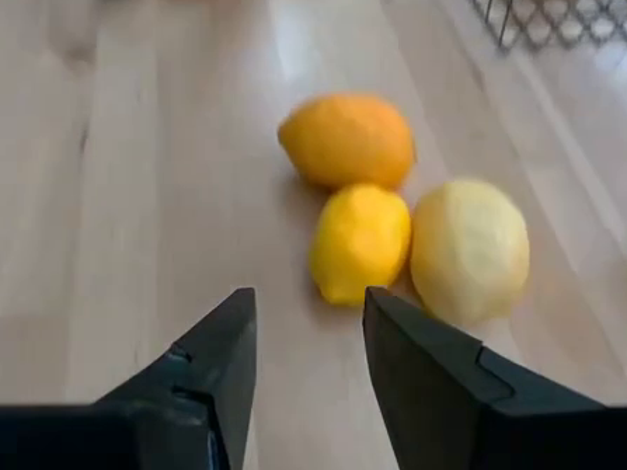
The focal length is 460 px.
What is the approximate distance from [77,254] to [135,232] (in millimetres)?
35

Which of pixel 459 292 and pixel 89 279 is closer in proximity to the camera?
pixel 459 292

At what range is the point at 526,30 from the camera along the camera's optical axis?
0.38 metres

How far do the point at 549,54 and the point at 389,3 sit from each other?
0.432 feet

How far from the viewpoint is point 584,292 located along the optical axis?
0.27 meters

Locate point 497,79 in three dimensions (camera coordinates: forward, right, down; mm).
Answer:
(352, 134, -115)

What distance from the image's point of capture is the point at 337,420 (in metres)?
0.22

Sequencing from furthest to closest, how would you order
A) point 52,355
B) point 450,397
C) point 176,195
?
point 176,195, point 52,355, point 450,397

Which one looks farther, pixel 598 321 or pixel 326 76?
pixel 326 76

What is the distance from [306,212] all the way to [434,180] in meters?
0.09

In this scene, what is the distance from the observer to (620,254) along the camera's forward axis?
283mm

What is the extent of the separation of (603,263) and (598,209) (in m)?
0.04

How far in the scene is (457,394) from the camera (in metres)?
0.07

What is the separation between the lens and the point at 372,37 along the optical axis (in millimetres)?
368

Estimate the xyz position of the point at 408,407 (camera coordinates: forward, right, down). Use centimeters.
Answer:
(8.2, 1.6, 3.0)

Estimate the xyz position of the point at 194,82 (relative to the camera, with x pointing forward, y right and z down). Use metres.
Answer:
(0.330, -0.089, -0.114)

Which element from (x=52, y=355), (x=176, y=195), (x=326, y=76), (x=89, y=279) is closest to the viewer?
(x=52, y=355)

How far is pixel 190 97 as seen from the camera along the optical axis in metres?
0.32

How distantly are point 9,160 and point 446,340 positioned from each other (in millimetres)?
310

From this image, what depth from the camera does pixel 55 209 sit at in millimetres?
266

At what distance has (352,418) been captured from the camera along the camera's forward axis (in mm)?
222

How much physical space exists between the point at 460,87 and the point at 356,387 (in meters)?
0.23

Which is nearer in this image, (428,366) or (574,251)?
(428,366)
